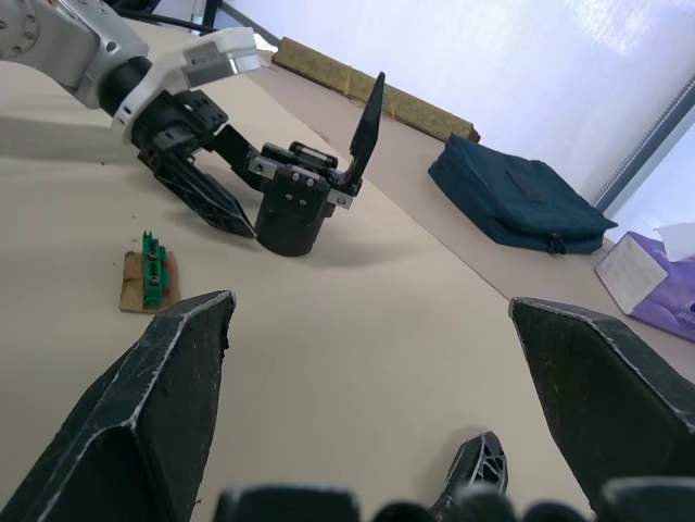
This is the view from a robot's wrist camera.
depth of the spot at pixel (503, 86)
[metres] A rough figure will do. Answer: Looks like 0.96 m.
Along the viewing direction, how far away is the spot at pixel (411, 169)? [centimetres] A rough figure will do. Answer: 59 cm.
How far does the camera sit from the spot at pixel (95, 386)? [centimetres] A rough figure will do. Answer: Around 6 cm.
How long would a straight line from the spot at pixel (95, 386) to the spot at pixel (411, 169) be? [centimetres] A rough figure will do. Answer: About 56 cm.
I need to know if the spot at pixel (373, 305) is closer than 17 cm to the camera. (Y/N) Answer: N.
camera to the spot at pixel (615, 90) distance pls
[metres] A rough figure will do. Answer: Its depth is about 0.84 m.
